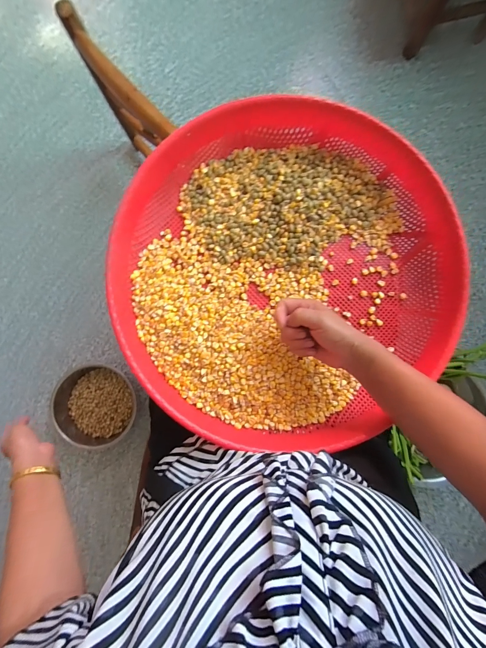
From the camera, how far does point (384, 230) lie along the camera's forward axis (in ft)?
1.454

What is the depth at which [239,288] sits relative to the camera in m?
0.435

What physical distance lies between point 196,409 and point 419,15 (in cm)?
121.7

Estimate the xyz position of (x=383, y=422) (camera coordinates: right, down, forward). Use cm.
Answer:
(18.4, 13.0, 38.4)

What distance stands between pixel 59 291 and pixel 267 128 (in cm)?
73.1

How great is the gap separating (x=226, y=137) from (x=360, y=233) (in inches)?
9.62

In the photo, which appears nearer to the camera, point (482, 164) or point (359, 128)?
point (359, 128)

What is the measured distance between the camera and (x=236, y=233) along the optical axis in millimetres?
433

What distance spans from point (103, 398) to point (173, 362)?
487mm

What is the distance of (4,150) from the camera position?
2.800ft

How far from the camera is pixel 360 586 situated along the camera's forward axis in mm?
178

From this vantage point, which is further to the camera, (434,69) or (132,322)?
(434,69)

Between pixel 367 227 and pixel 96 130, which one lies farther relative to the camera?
pixel 96 130

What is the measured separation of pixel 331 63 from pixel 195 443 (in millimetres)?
1120

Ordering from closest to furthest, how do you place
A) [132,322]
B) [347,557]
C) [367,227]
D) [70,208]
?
1. [347,557]
2. [132,322]
3. [367,227]
4. [70,208]

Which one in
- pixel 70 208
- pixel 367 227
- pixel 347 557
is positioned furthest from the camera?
pixel 70 208

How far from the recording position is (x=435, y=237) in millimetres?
414

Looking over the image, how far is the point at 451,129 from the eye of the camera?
0.874 m

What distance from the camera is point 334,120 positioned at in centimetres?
41.6

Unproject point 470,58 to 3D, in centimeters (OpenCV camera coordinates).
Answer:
(67.8, -79.1, 86.8)

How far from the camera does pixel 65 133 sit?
2.843 feet

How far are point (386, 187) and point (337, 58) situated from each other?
74.6 cm

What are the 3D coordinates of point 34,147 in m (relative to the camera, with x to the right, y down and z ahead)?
(-0.614, -0.522, 0.859)
